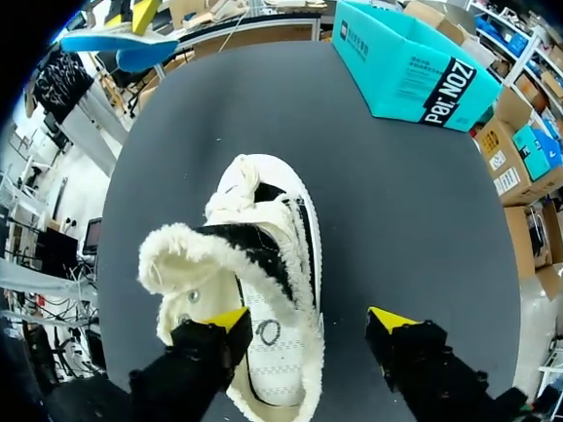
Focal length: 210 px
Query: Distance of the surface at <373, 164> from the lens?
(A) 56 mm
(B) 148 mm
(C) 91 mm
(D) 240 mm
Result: D
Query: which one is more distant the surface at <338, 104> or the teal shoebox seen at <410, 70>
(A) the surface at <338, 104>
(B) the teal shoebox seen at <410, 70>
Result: A
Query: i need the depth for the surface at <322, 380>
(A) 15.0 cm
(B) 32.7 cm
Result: A
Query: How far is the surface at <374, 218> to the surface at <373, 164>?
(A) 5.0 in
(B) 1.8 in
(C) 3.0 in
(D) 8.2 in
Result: C
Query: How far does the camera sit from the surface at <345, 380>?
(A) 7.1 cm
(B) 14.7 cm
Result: B
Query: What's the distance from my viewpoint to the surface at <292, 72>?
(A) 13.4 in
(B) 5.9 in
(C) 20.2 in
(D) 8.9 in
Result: A
